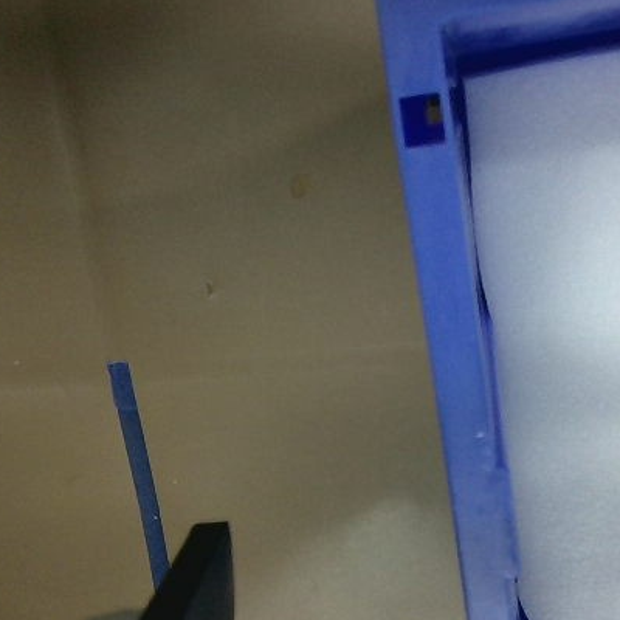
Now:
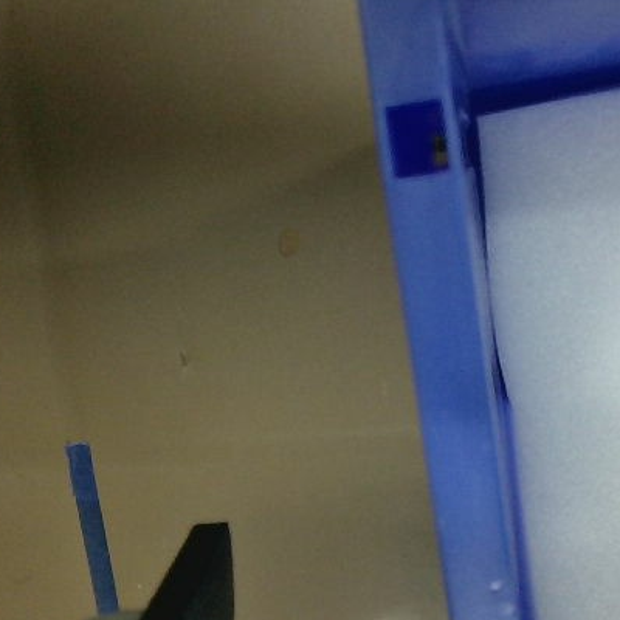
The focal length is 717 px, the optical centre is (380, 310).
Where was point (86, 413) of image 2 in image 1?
[124, 335]
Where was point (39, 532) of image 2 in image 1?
[86, 438]
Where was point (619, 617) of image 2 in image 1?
[578, 493]
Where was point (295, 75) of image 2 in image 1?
[303, 36]
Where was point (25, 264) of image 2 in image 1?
[65, 205]
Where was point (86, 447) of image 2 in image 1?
[125, 364]
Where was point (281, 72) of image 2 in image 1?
[291, 33]
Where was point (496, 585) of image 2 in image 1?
[485, 441]
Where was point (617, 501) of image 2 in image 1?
[578, 399]
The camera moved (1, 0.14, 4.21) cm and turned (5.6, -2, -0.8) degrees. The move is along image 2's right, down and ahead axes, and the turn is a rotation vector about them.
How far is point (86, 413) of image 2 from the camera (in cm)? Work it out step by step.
Match in image 1: (124, 335)
Lens distortion: small
With the camera's turn undone = (124, 335) rotated by (-5.6, 2, 0.8) degrees = (149, 402)
Disparity in x = 149 - 86 = 63 px
Pixels from centre = 149 - 380 = -231 px
Depth = (focal length * move right - pixels from centre * move ahead) / disparity = (717 * 1 - (-231) * 4.21) / 63 = (717 - (-972.51)) / 63 = 1689.51 / 63 = 26.8 cm
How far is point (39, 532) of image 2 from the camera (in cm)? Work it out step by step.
Match in image 1: (86, 438)
Lens distortion: small
With the camera's turn undone = (86, 438) rotated by (-5.6, 2, 0.8) degrees = (106, 506)
Disparity in x = 106 - 39 = 67 px
Pixels from centre = 106 - 380 = -274 px
Depth = (focal length * move right - pixels from centre * move ahead) / disparity = (717 * 1 - (-274) * 4.21) / 67 = (717 - (-1153.54)) / 67 = 1870.54 / 67 = 27.9 cm
